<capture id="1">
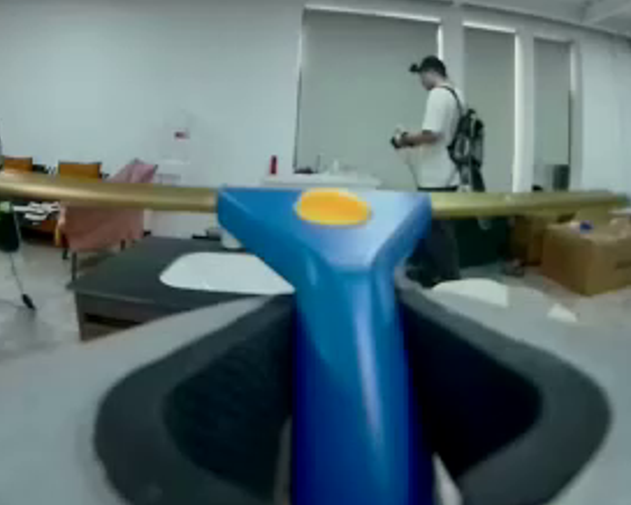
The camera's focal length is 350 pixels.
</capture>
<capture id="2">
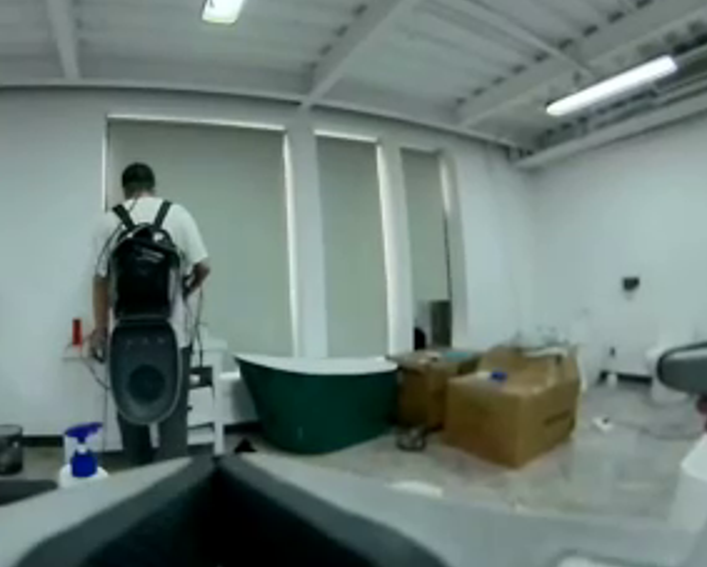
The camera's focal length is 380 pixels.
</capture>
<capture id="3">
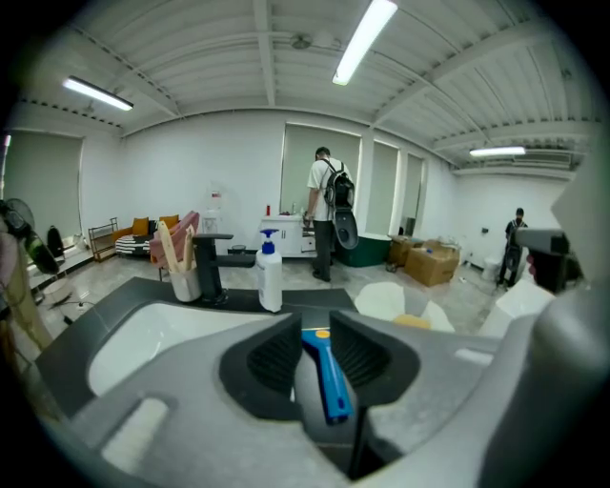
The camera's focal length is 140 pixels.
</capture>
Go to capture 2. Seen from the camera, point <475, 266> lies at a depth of 4.2 meters.
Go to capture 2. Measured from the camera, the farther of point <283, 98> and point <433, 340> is point <433, 340>.
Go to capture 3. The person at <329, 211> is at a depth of 1.6 meters.
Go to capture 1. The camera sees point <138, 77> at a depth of 2.9 meters.
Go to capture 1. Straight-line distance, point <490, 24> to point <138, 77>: 3.8 meters.
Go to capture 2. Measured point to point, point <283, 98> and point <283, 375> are 2.3 meters apart.
